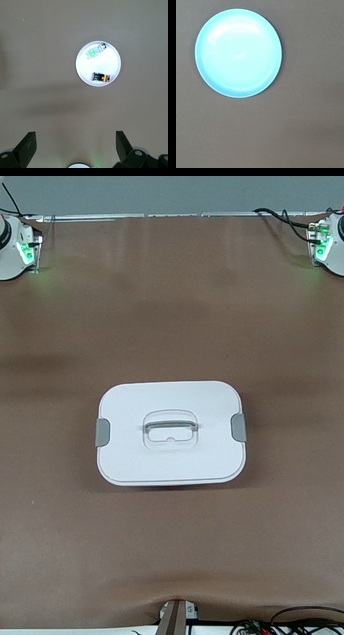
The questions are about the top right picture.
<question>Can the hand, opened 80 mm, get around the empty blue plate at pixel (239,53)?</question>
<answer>nope</answer>
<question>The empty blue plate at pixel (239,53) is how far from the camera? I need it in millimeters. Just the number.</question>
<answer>593</answer>
